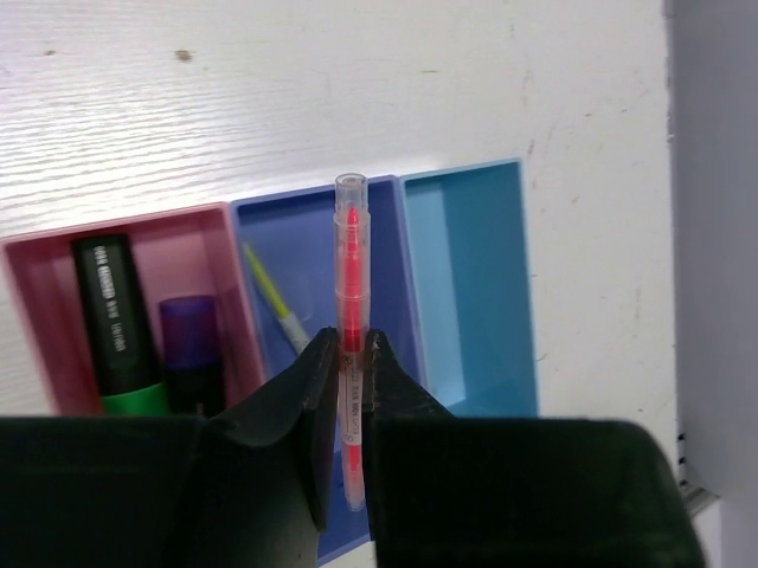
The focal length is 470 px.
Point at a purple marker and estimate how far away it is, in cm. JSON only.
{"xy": [190, 343], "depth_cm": 22.3}
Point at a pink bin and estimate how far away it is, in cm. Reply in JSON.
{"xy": [33, 290], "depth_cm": 16.9}
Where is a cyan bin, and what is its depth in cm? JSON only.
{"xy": [468, 296], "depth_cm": 30.0}
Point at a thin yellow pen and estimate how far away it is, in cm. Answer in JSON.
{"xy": [276, 302], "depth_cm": 25.3}
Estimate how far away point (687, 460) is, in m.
0.536
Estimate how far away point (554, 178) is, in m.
0.346
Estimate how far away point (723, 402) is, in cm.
48.6
